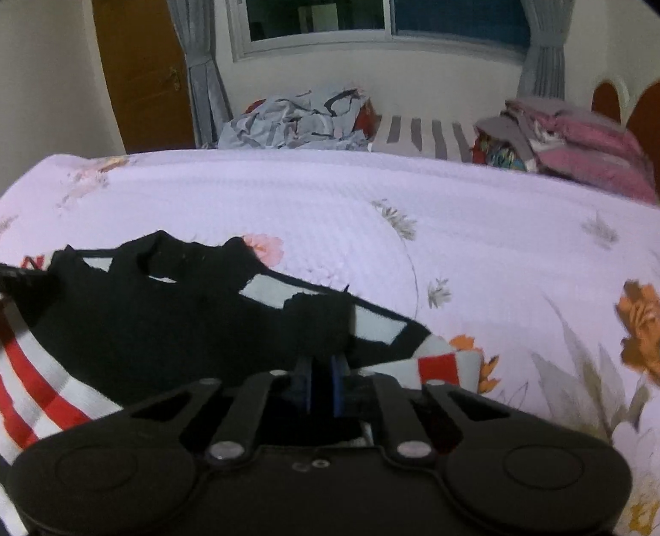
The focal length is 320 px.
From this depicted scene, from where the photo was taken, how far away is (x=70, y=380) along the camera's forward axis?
16.0cm

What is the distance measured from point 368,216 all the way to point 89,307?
0.853ft

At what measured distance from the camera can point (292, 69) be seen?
1.54m

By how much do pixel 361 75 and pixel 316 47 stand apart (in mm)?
302

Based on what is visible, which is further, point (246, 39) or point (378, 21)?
point (246, 39)

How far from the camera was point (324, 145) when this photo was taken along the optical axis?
1111mm

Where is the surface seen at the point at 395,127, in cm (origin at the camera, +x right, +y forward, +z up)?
(31.2, 137.7, 66.7)

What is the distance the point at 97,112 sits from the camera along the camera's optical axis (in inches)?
72.45

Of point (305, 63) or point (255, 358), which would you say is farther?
point (305, 63)

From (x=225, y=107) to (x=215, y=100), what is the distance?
0.272 ft

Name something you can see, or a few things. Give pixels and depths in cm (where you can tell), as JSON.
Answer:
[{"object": "dark window", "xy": [372, 16]}, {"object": "bed", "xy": [478, 233], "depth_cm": 25.4}, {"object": "wooden door", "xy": [145, 71], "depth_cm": 164.2}]

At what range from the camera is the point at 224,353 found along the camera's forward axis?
170mm

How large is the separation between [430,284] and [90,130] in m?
2.81

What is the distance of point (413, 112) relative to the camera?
151.9cm

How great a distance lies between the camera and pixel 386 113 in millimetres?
1546

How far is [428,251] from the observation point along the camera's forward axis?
24.1 cm

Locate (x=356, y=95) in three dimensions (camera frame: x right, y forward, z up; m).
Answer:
(0.118, 1.247, 0.760)

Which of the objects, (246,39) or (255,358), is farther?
(246,39)
